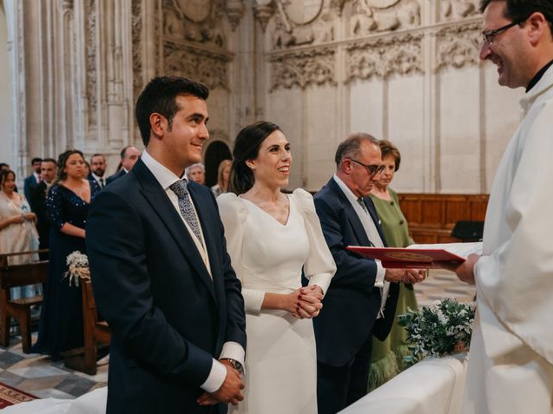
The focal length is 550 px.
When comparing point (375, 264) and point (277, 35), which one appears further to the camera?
point (277, 35)

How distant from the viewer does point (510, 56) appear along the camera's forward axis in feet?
4.85

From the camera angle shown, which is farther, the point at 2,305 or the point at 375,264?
the point at 2,305

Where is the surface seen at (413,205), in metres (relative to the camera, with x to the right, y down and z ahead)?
(2.67, -0.03, 10.71)

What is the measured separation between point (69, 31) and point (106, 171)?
2.67 meters

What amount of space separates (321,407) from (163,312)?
139 centimetres

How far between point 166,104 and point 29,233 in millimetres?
5396

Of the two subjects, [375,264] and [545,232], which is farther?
[375,264]

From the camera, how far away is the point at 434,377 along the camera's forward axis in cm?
219

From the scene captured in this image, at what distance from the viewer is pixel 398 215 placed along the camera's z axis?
150 inches

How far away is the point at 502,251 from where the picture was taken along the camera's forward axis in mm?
1347

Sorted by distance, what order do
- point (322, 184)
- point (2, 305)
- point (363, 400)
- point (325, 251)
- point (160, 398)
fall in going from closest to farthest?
1. point (160, 398)
2. point (363, 400)
3. point (325, 251)
4. point (2, 305)
5. point (322, 184)

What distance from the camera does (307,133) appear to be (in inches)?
496

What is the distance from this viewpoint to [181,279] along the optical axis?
1661 millimetres

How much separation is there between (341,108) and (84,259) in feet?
27.3

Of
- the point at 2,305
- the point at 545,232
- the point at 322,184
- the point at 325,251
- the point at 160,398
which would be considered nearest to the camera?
the point at 545,232

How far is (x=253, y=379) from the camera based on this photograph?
85.6 inches

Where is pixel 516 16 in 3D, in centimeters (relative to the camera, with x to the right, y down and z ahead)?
(63, -50, 145)

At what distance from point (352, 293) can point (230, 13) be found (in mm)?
11214

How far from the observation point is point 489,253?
1.47 m

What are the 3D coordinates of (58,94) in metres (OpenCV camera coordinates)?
(-3.98, -2.06, 10.05)

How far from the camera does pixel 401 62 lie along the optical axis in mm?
11090

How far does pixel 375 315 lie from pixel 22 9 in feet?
30.7
